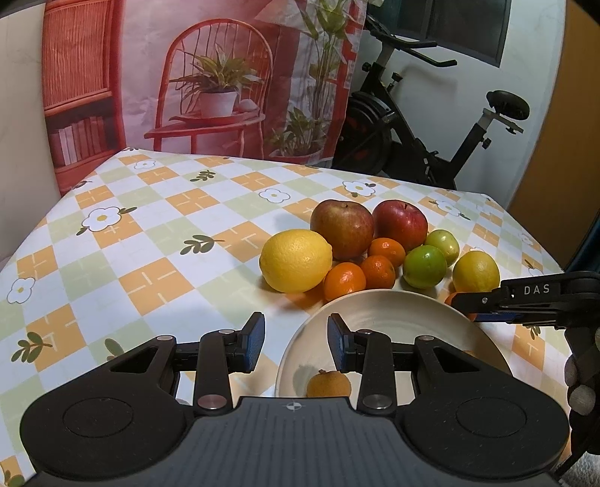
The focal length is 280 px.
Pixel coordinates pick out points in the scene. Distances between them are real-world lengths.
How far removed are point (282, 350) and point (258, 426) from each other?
15.8 cm

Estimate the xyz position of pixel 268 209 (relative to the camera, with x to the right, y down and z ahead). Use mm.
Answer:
(-34, -57, 362)

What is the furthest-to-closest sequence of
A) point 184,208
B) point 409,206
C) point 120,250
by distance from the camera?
point 184,208 → point 409,206 → point 120,250

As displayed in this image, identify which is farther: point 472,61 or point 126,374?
point 472,61

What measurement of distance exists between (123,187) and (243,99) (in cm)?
65.0

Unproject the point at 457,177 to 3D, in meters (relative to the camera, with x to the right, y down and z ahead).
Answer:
(0.896, -0.418, 1.322)

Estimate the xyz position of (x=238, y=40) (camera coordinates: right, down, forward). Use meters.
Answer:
(-0.176, -0.665, 0.680)

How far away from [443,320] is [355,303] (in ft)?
0.291

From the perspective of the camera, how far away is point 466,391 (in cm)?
5.6

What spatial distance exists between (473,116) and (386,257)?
1381mm

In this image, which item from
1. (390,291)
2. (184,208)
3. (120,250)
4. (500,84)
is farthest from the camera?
(500,84)

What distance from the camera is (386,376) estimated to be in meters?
0.071

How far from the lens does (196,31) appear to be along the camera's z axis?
0.569m

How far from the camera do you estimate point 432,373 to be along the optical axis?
6.8 centimetres

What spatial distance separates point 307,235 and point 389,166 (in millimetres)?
1287

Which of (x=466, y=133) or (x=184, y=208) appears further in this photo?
(x=466, y=133)

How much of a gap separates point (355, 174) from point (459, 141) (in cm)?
112.9

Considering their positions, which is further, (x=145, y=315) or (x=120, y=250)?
(x=120, y=250)

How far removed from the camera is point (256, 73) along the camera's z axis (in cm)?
80.9

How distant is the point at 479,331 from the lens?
0.205 meters

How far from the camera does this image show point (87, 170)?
57.2 cm

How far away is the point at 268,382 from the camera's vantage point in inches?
7.19

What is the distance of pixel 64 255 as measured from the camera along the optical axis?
9.21 inches
